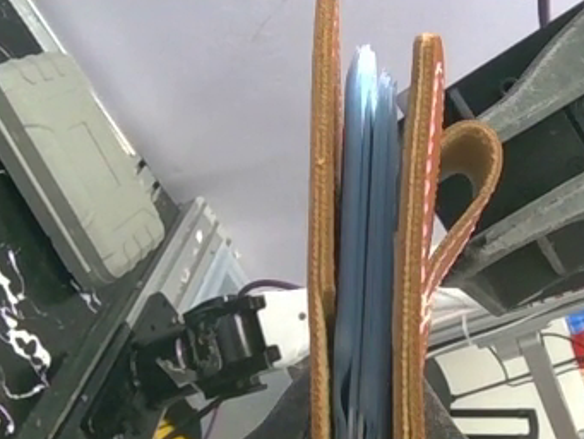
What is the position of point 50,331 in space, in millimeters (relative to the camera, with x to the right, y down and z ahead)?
(-199, 95, 636)

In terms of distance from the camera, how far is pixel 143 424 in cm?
68.3

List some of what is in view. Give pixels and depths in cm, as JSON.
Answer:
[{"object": "card holder", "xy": [369, 246], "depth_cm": 10.0}]

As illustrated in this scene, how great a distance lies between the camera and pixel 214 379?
2.091ft

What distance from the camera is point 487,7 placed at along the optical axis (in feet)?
2.56

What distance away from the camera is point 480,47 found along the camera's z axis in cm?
80.0

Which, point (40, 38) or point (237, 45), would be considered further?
point (237, 45)

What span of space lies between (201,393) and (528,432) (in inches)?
66.85

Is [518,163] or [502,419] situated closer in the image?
[518,163]

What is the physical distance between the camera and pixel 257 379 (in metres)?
0.64

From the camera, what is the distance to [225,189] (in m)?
0.94

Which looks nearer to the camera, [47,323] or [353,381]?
[353,381]

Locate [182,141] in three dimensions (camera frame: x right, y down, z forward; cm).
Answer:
(-12.7, -9.1, 91.4)

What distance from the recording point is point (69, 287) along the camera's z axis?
0.68 metres

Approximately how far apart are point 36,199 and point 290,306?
232mm

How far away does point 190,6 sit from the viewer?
0.83m

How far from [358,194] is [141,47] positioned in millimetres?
804

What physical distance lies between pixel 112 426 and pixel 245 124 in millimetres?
393
